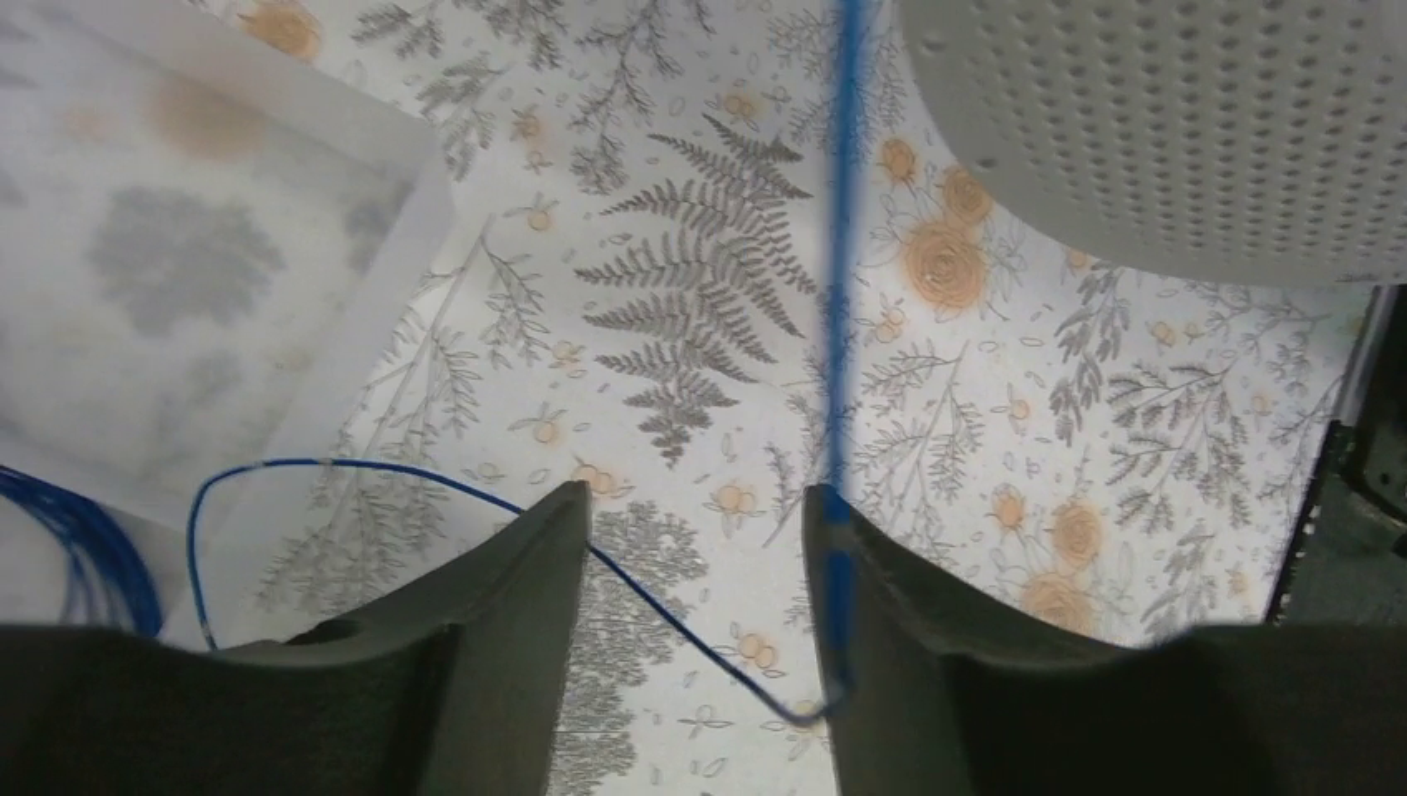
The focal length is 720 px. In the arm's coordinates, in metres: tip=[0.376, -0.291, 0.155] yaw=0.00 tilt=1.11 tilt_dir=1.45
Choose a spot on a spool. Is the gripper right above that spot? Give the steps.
Spool: pixel (1162, 133)
Going straight down, the gripper lands at: (614, 528)
Gap right in the picture ≈ 0.060 m
Gap up in the picture ≈ 0.053 m
Picture right, in the arm's axes = (cos(yaw), sin(yaw)) = (cos(0.00), sin(0.00)) = (1.000, 0.000)
Picture up, in the arm's axes = (-sin(yaw), cos(yaw)) = (0.000, 1.000)
Move = gap right × picture right + gap up × picture up = 0.060 × (1.000, 0.000) + 0.053 × (0.000, 1.000) = (0.060, 0.053) m
New position = tip + move = (0.376, -0.291) + (0.060, 0.053) = (0.436, -0.238) m
Length of the move = √(0.060² + 0.053²) = 0.080 m
Lined up (within 0.02 m)? 0.080 ≥ 0.02, so no
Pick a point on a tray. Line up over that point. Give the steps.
Tray: pixel (199, 247)
Going straight down, the gripper lands at: (614, 528)
Gap right in the picture ≈ -0.159 m
Gap up in the picture ≈ 0.100 m
Picture right, in the arm's axes = (cos(yaw), sin(yaw)) = (cos(0.00), sin(0.00)) = (1.000, 0.000)
Picture up, in the arm's axes = (-sin(yaw), cos(yaw)) = (0.000, 1.000)
Move = gap right × picture right + gap up × picture up = -0.159 × (1.000, 0.000) + 0.100 × (0.000, 1.000) = (-0.159, 0.100) m
New position = tip + move = (0.376, -0.291) + (-0.159, 0.100) = (0.217, -0.191) m
Length of the move = √((-0.159)² + 0.100²) = 0.188 m
Lined up to begin with (within 0.02 m)? 0.188 ≥ 0.02, so no
